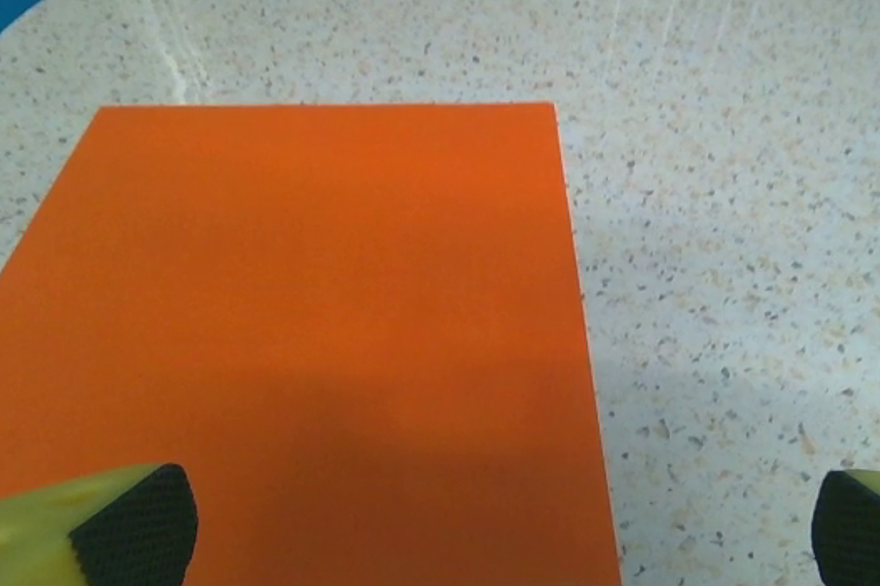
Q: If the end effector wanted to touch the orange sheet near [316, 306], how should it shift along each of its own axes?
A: Left by 6.1 cm / down by 3.6 cm / forward by 11.4 cm
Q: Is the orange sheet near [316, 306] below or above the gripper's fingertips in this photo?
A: Above
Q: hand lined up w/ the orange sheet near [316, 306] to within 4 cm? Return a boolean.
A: False
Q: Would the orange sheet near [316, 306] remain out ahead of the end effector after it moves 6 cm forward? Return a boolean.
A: True
